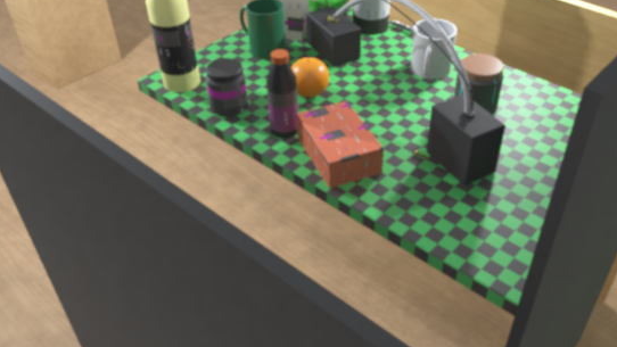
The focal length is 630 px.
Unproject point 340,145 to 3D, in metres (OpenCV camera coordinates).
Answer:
(0.057, -0.049, 1.083)

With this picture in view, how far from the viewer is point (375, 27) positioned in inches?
58.11

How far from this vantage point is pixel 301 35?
146.5 cm

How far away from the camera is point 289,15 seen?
56.66 inches

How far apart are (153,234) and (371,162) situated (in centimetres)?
41.6

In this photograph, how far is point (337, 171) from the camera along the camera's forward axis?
1.066 m

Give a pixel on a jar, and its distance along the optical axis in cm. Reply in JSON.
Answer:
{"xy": [483, 80], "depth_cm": 116.6}

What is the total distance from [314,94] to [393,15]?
0.579 m

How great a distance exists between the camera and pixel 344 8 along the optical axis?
1.341 m

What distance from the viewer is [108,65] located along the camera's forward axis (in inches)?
109.54

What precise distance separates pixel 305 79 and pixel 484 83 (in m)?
0.346

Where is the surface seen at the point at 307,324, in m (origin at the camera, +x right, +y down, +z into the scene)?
(0.000, 0.154, 0.643)

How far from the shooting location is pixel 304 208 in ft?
6.794

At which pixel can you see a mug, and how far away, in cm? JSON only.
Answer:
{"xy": [264, 26], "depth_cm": 135.9}

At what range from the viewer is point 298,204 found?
2088 mm
